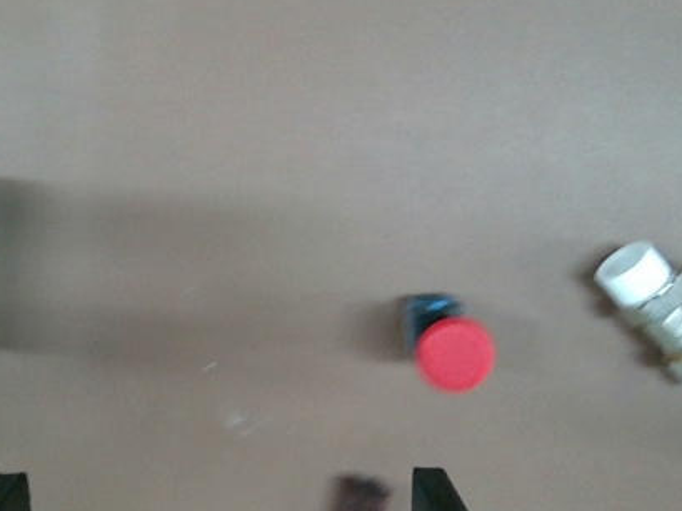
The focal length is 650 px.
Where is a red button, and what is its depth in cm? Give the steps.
Location: (454, 349)
Opposite edges: (420, 372), (490, 337)
Apparent span = √((490 − 420)² + (372 − 337)²) = 78 px
True span ≈ 4.0 cm
Distance = focal length × true span ÷ apparent span = 650 × 4.0 ÷ 78 = 33.3 cm
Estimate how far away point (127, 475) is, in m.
0.432
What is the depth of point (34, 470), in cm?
43.5
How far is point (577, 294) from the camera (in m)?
0.403
